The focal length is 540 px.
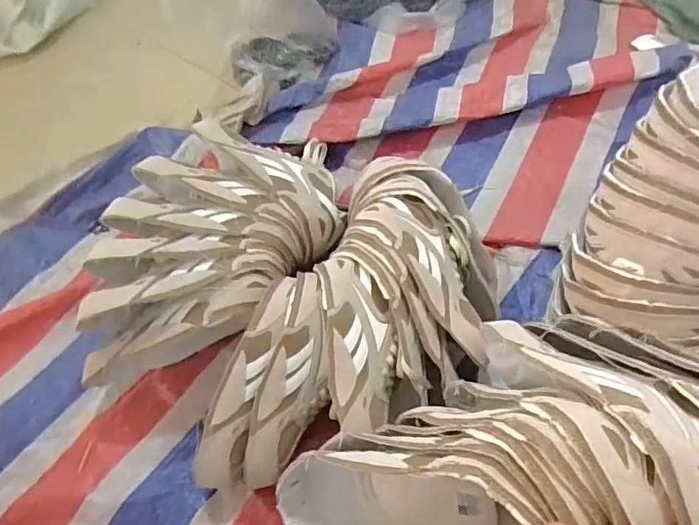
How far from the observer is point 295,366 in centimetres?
59.8

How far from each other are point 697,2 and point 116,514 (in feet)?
4.32

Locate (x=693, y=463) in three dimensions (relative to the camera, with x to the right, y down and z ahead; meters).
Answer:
(0.236, 0.138, 0.359)

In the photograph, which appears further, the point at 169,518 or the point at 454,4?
the point at 454,4

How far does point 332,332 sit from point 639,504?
323mm

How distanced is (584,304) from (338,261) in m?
0.29

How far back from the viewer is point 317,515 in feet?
1.70

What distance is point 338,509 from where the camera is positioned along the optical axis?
0.52 meters

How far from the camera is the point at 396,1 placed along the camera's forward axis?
1.05 metres

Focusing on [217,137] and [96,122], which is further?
[96,122]

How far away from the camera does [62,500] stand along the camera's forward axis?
632 millimetres

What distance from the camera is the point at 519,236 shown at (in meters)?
0.81

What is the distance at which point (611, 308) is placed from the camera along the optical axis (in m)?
0.58

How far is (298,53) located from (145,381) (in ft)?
2.02

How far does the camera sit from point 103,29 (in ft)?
3.77

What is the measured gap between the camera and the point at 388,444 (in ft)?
1.59

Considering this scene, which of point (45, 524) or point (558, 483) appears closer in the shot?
point (558, 483)

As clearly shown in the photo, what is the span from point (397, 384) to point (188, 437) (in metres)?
0.26

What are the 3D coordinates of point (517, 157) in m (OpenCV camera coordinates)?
(0.281, -0.176, 0.887)

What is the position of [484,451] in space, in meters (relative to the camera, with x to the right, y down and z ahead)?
(0.105, 0.147, 0.414)

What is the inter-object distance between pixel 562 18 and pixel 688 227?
0.67 meters

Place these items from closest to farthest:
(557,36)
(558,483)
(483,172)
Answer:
(558,483)
(483,172)
(557,36)

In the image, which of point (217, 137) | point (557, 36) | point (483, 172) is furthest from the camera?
point (557, 36)
